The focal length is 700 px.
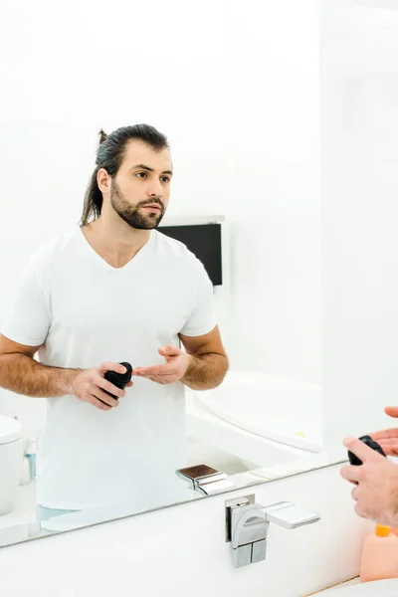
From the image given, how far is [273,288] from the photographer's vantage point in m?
1.44

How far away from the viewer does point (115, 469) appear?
4.08ft

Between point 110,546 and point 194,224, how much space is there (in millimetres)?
591

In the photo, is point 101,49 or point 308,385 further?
point 308,385

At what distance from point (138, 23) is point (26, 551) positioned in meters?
0.90

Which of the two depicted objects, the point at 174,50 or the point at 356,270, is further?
the point at 356,270

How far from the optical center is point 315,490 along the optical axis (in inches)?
57.9

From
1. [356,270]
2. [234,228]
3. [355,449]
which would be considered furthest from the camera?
[356,270]

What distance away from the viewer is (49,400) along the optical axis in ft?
3.86

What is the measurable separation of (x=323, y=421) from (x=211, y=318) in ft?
1.31

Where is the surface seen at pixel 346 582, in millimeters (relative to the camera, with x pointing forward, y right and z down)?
(1478, 313, 602)

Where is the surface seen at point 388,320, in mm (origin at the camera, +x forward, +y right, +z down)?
(1623, 441, 52)

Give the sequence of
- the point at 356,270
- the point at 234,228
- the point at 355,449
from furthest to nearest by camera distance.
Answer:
the point at 356,270 > the point at 234,228 > the point at 355,449

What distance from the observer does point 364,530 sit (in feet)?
4.99

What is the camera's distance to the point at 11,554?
1114mm

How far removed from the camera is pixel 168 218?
1.27 meters

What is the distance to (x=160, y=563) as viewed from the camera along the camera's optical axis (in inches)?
48.9

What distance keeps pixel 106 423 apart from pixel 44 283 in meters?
0.27

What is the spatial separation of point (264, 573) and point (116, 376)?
513 millimetres

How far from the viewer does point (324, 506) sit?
148cm

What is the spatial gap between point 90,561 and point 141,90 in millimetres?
808

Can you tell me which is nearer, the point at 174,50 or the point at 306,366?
the point at 174,50

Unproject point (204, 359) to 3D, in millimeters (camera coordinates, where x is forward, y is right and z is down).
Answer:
(1331, 10, 117)
